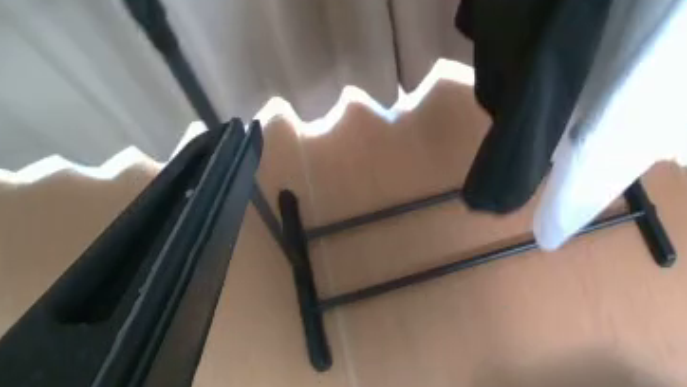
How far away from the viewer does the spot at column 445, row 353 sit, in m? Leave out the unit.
1.09
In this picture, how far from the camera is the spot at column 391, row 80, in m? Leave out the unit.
1.29
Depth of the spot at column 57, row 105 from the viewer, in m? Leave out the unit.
1.16
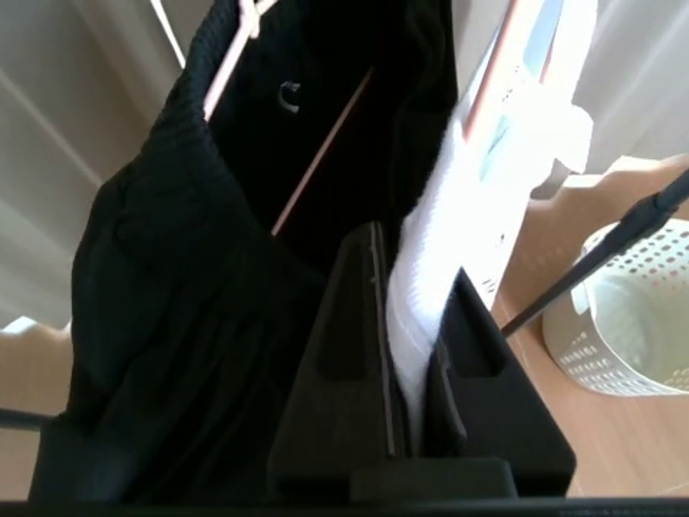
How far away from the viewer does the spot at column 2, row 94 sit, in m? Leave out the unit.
0.58
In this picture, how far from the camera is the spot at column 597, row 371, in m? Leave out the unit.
1.00
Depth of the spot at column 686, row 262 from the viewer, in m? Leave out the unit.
1.05
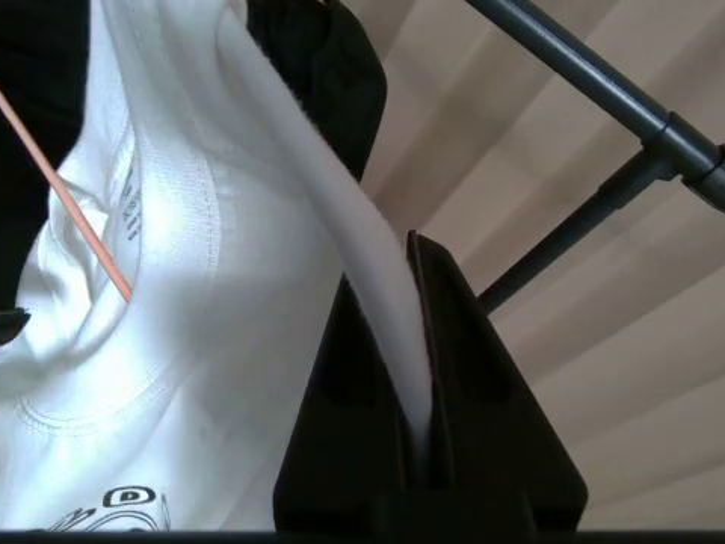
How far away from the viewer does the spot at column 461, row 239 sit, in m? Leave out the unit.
0.84
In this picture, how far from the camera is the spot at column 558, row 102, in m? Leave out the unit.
0.64
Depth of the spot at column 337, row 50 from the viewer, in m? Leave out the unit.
0.48
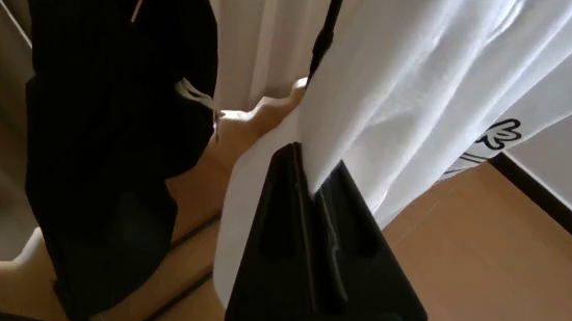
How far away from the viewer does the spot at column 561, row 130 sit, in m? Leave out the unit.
1.22
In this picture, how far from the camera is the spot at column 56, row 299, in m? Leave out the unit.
1.00
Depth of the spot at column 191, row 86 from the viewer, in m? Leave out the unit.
0.44
